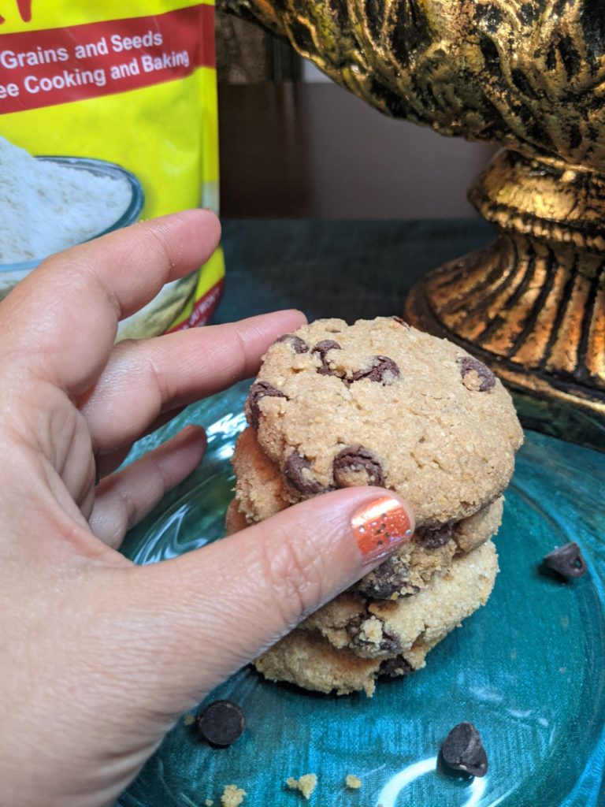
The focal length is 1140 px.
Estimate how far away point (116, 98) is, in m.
0.297
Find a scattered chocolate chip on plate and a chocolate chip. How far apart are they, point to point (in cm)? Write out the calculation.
Scattered chocolate chip on plate: at (221, 723), depth ≈ 22.0 cm
Chocolate chip: at (366, 639), depth ≈ 22.5 cm
Difference across the image ≈ 3.2 cm
Depth difference = 22.5 - 22.0 = 0.5 cm
Straight-line distance = √(difference across the image² + depth difference²) = √(3.2² + 0.5²) = 3.2 cm
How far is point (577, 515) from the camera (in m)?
0.265
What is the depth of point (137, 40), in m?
0.295
